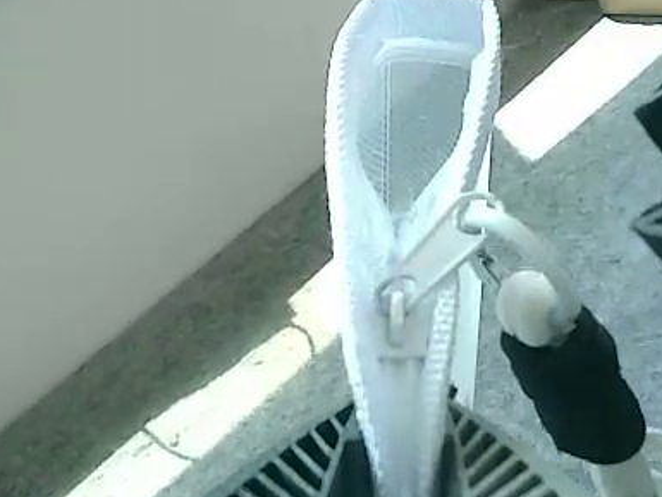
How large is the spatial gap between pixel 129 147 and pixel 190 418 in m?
0.18

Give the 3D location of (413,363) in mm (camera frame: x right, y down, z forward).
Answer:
(13, 18, 119)

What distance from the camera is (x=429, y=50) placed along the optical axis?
181mm

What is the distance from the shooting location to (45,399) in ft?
1.55

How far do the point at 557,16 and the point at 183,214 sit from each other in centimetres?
31.5

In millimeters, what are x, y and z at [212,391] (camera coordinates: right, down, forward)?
(-62, 75, 414)

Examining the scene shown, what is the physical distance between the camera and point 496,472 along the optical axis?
0.10 metres

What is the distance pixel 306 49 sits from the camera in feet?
1.76

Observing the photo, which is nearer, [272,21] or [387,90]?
[387,90]

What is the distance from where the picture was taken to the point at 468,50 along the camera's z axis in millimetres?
176

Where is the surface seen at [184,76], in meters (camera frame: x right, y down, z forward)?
(-0.089, -0.105, 0.497)

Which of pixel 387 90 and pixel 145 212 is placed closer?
pixel 387 90

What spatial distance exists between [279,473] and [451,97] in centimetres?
9.8

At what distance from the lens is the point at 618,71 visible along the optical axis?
1.562 feet

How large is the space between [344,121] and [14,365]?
16.09 inches

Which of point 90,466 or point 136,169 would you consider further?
point 136,169

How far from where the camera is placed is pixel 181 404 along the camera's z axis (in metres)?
0.42

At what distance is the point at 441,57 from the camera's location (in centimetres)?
18.0

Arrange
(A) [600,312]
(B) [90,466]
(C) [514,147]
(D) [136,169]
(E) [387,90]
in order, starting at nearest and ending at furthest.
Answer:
1. (E) [387,90]
2. (A) [600,312]
3. (B) [90,466]
4. (C) [514,147]
5. (D) [136,169]

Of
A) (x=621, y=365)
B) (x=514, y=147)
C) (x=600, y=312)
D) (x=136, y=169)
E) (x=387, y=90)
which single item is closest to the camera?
(x=387, y=90)

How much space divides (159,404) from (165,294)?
0.306ft

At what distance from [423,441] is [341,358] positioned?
0.899 feet

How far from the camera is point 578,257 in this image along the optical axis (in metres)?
0.37
